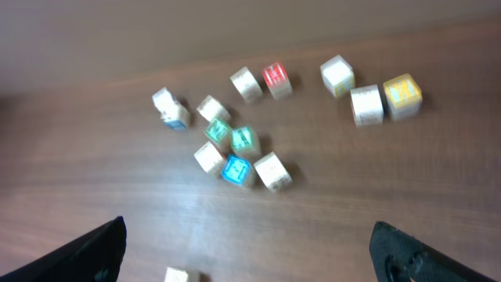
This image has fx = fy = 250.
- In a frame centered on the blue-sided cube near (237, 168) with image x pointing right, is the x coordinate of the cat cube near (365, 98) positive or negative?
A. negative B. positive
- B.
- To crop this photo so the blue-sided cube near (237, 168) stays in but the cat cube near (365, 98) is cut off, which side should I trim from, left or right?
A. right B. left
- A.
